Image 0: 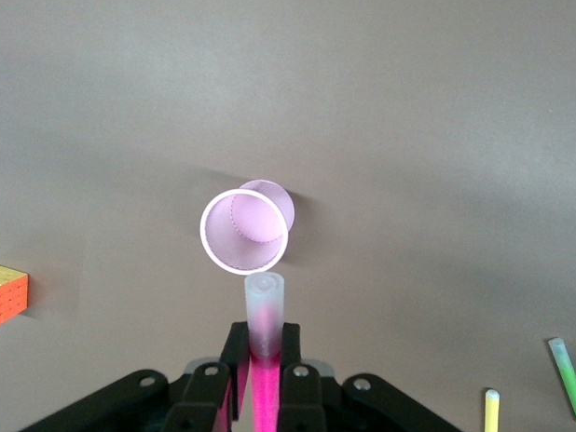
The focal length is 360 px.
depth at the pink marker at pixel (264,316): 14.4 centimeters
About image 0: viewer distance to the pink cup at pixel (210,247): 37.7 centimeters
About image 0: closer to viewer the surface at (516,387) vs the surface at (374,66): The surface at (374,66)
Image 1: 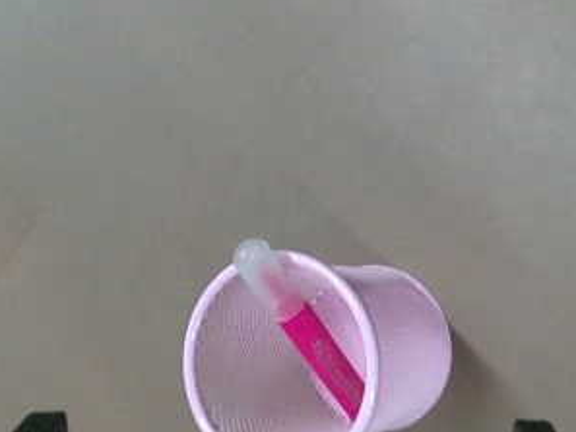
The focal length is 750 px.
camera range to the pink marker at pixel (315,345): 32.5 centimeters
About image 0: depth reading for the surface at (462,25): 37.8 centimeters
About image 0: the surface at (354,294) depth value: 46.6 centimeters
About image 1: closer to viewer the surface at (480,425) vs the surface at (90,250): The surface at (480,425)
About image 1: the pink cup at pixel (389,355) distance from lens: 29.6 centimeters
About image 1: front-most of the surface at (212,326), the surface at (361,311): The surface at (361,311)
